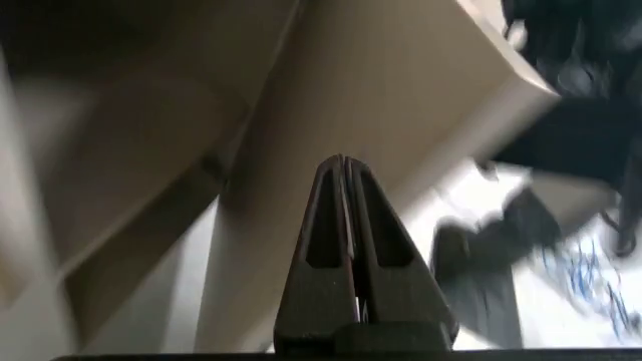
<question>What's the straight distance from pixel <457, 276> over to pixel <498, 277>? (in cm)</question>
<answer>6.4 cm</answer>
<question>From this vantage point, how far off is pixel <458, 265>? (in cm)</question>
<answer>49.4 cm</answer>
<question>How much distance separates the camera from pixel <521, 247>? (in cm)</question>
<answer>45.1 cm</answer>
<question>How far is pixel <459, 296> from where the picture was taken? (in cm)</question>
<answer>46.8 cm</answer>
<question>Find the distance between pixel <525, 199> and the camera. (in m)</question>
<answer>0.436 m</answer>
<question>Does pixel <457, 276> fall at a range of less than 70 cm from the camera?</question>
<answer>yes</answer>
